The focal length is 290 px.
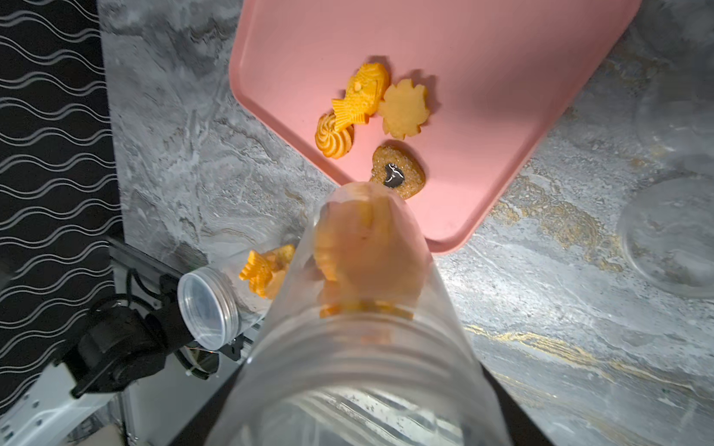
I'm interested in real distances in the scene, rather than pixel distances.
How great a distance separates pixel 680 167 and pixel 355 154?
22.7cm

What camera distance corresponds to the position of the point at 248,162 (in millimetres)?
359

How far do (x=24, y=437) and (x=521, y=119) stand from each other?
0.56 metres

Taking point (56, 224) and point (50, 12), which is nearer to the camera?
point (50, 12)

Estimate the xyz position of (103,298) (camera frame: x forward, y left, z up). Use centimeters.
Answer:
(60.7, 51.8, -14.3)

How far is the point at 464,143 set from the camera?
0.23 m

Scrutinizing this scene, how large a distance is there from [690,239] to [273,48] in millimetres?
365

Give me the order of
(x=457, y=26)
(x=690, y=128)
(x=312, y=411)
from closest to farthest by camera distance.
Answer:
1. (x=312, y=411)
2. (x=690, y=128)
3. (x=457, y=26)

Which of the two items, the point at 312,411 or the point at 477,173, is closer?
the point at 312,411

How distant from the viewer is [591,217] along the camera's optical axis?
196 millimetres

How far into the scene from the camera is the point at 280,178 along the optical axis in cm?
33.7

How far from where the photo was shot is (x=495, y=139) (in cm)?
21.3

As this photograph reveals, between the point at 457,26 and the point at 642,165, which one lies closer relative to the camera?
the point at 642,165

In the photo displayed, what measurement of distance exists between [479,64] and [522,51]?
0.091 feet

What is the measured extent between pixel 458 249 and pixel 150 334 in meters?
0.40

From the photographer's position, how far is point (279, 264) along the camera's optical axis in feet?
1.01

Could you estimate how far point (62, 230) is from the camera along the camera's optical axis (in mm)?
547

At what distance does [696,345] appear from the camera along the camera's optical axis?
0.18 metres

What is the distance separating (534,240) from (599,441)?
5.94 inches

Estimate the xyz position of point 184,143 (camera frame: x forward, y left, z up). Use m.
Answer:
(0.418, 0.249, 0.108)

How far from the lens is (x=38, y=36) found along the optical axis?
467 millimetres

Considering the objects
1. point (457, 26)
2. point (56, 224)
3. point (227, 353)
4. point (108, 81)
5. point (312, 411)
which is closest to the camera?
point (312, 411)

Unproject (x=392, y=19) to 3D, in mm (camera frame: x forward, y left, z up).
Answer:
(233, -29, 159)
